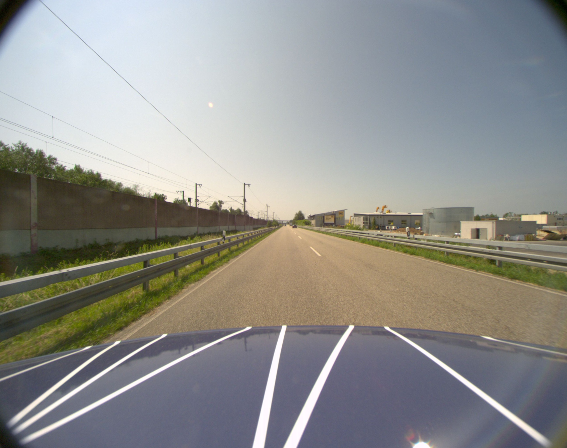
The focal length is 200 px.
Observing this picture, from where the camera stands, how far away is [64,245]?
30.0 feet

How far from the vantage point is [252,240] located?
66.2ft

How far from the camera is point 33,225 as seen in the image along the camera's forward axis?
26.3 ft

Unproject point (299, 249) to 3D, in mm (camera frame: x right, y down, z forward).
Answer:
(994, 1507, 12970)

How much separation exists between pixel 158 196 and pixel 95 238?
66128 mm

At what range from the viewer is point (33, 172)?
32944mm

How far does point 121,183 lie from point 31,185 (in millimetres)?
77436

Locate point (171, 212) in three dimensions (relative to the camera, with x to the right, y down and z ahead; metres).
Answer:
(-10.03, -1.20, 17.70)

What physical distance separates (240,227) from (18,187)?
34.1 m

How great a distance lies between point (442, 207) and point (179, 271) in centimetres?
6272

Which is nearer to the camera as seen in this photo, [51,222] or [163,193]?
[51,222]

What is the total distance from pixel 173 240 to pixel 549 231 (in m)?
68.8

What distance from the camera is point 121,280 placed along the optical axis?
21.9 ft

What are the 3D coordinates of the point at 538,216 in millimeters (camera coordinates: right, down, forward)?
(77950, -2959, 61276)

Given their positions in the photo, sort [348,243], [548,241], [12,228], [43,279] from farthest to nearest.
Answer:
[548,241]
[348,243]
[12,228]
[43,279]

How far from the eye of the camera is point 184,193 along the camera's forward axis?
225 ft

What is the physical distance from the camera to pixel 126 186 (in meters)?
69.0

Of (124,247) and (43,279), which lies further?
(124,247)

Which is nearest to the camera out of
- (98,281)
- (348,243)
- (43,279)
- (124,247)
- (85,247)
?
(98,281)

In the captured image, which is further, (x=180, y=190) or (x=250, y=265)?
(x=180, y=190)

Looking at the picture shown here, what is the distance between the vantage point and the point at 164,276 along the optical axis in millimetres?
5070

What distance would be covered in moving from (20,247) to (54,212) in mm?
1785

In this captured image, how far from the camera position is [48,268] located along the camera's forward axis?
772 cm
